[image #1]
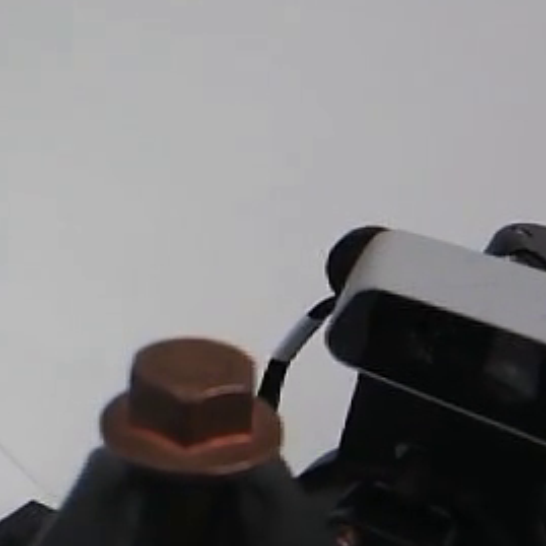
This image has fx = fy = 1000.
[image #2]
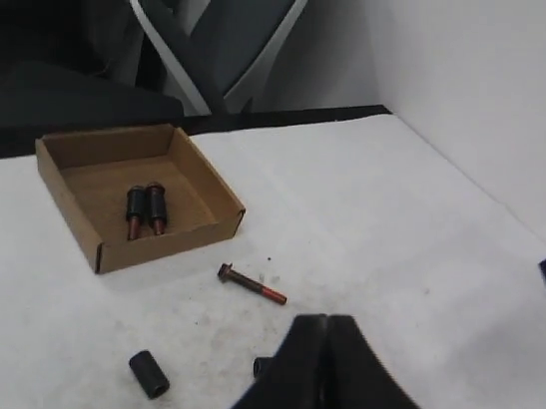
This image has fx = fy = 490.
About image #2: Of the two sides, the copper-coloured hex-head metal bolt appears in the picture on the left.
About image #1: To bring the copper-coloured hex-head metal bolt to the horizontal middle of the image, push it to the right.
